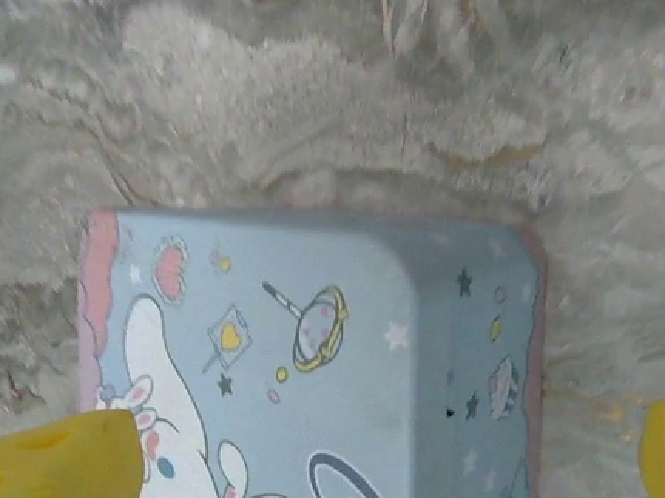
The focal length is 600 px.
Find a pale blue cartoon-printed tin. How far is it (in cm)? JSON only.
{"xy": [326, 372], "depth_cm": 13.1}
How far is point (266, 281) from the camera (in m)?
0.141
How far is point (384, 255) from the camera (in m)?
0.122
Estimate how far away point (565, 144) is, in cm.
17.4
